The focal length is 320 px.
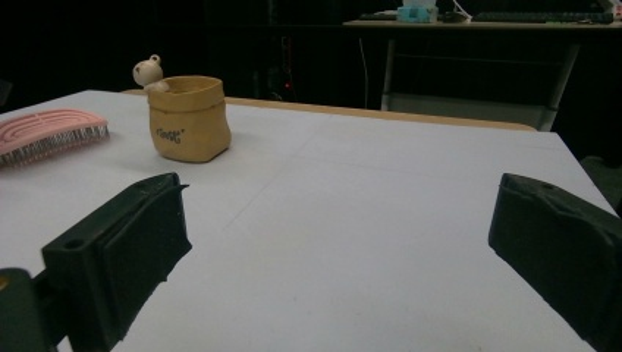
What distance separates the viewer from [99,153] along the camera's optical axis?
36.9 centimetres

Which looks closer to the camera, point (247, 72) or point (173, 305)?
point (173, 305)

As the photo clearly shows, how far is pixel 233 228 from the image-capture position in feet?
0.80

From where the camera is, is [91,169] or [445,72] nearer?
[91,169]

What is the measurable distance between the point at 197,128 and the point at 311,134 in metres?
0.14

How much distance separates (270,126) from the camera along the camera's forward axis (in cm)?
43.3

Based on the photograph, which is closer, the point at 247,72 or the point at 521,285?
the point at 521,285

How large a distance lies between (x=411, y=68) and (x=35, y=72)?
161.9 centimetres

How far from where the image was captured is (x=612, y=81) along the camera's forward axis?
4.439 ft

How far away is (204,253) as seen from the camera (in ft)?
0.72

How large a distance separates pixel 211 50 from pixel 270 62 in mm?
602

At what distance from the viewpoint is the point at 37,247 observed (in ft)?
0.75

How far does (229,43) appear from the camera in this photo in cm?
157.6

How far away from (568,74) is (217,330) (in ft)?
5.69

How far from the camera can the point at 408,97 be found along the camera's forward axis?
5.623ft

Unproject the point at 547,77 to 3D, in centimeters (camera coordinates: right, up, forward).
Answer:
(108.2, 45.0, 143.9)

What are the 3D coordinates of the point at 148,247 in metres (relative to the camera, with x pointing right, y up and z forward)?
(-0.037, -0.016, 0.073)

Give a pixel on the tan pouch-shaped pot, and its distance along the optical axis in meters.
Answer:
(189, 122), 0.317 meters
